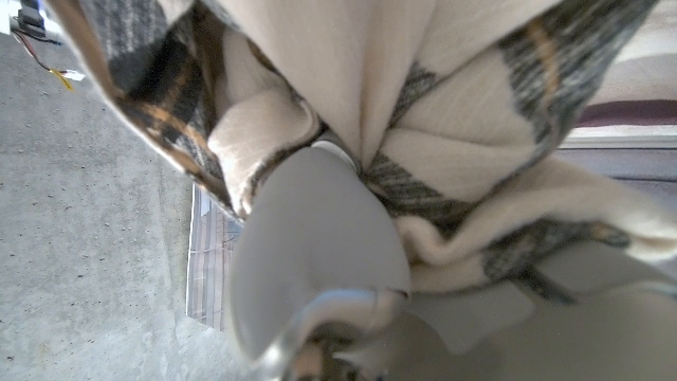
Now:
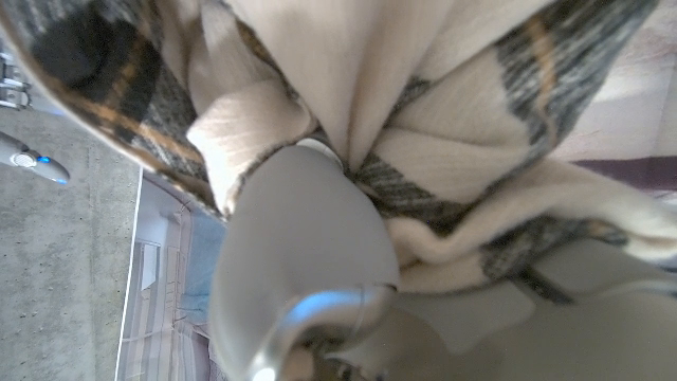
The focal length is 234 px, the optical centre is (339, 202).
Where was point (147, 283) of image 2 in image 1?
[204, 211]
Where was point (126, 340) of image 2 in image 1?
[193, 252]
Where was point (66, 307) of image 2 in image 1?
[147, 227]
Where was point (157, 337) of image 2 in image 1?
[212, 253]
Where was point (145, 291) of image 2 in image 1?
[203, 217]
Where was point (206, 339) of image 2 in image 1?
hidden
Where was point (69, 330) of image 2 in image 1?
[151, 244]
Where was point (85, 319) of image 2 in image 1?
[160, 237]
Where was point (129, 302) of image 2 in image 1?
[193, 224]
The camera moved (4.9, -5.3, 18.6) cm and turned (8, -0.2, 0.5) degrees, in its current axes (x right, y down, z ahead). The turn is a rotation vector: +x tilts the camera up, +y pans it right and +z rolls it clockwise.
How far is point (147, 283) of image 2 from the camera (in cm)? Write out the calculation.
Match in image 1: (204, 211)
Lens distortion: small, but non-square pixels can throw off triangulation
Depth ~ 65.6 cm
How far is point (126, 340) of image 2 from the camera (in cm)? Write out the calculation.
Match in image 1: (193, 252)
Lens distortion: small, but non-square pixels can throw off triangulation
Depth ~ 63.6 cm
